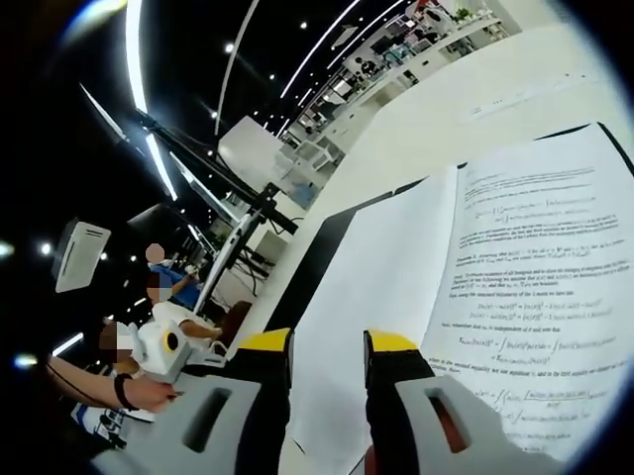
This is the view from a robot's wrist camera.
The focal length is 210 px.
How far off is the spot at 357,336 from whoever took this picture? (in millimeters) Approximately 165 millimeters.
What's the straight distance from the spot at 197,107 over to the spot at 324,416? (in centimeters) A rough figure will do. Somewhere around 410 centimeters.
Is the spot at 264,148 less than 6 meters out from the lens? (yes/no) yes
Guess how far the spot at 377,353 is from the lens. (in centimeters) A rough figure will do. It's roughly 8 centimeters from the lens.
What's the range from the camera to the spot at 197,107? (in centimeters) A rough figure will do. Around 255 centimeters.
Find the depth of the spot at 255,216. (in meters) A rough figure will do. Somewhere near 0.50 meters.
